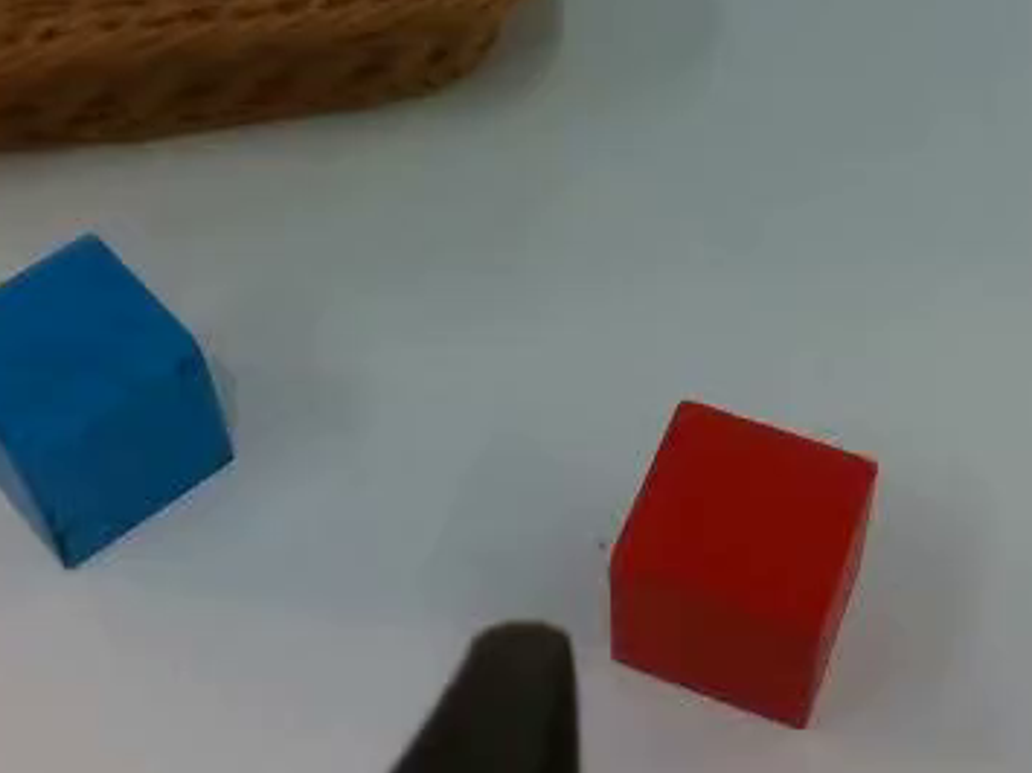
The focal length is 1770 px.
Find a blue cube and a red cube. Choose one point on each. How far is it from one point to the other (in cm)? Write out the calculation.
Blue cube: pixel (77, 393), depth ≈ 41.2 cm
Red cube: pixel (742, 559), depth ≈ 38.0 cm
Difference in the image plane ≈ 15.6 cm
Depth difference = 41.2 − 38.0 = 3.2 cm
Distance = √(difference in the image plane² + depth difference²) = √(15.6² + 3.2²) = 15.9 cm
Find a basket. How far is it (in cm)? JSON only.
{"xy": [106, 71], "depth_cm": 47.5}
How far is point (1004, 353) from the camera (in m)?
0.481
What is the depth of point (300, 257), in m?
0.503
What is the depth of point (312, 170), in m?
0.524
